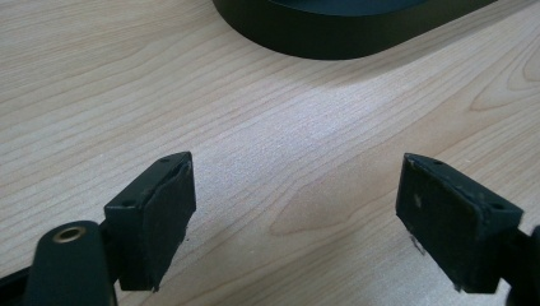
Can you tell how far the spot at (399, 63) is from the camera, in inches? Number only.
6
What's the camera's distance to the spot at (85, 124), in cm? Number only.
14
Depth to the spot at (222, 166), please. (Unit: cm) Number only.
13
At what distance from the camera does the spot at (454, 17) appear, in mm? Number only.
179
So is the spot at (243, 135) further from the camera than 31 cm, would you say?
nope
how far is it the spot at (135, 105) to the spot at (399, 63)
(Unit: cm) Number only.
15
